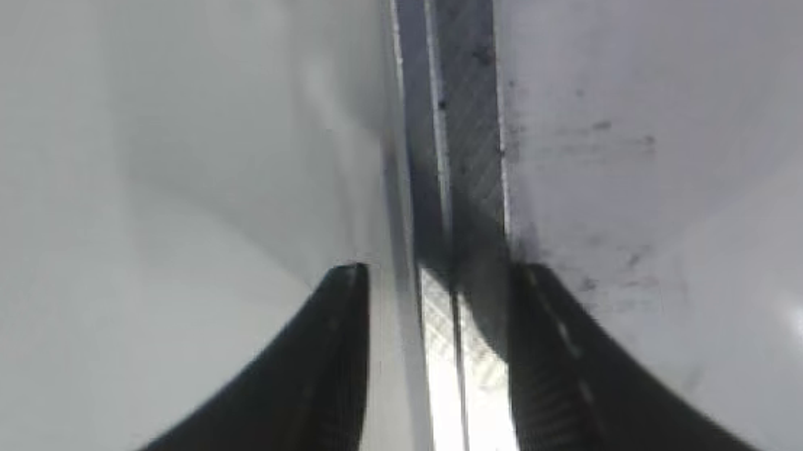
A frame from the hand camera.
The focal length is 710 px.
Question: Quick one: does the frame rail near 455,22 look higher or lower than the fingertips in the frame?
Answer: higher

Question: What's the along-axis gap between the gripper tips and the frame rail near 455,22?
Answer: 0.6 cm

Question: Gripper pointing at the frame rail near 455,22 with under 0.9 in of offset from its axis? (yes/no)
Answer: no

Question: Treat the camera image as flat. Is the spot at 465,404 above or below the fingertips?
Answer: below

